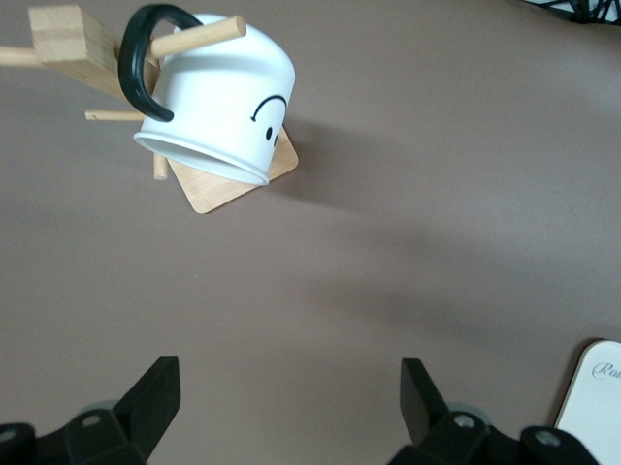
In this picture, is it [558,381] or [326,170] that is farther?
[558,381]

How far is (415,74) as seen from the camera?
19.82 inches

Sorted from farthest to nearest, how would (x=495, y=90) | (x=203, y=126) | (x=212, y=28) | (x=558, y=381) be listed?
1. (x=558, y=381)
2. (x=495, y=90)
3. (x=203, y=126)
4. (x=212, y=28)

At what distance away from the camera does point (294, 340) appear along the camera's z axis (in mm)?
547

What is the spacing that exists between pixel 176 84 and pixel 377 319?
0.42 meters

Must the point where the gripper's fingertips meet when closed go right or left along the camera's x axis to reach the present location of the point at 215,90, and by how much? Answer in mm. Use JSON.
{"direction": "left", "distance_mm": 49}

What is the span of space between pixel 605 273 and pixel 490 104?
295 mm

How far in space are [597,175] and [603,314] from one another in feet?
0.66

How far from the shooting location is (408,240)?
1.739ft

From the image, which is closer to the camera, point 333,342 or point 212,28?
point 212,28

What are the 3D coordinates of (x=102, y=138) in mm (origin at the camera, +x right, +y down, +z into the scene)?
(-292, -136, 515)

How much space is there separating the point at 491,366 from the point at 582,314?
0.15 meters

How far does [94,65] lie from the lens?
0.629 ft

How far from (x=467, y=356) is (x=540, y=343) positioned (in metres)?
0.11

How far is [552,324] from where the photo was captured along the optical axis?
0.54 meters

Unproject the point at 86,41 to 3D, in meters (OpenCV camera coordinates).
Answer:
(-0.111, -0.096, 0.183)

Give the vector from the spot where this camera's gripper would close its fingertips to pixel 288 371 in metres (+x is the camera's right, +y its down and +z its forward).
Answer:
(-0.026, 0.137, 0.389)

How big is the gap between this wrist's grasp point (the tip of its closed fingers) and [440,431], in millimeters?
79

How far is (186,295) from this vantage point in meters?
0.54

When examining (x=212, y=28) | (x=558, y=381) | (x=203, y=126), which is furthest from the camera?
(x=558, y=381)

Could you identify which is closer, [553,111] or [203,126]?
[203,126]

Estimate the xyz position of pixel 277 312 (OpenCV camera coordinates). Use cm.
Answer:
(-5.1, 10.9, 54.3)

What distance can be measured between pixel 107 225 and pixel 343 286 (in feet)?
1.14

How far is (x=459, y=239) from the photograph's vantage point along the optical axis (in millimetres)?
530

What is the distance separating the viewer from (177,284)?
53.9 centimetres

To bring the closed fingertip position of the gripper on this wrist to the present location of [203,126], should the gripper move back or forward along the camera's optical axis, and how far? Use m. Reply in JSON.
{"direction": "forward", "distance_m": 0.065}

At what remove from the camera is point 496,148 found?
0.52m
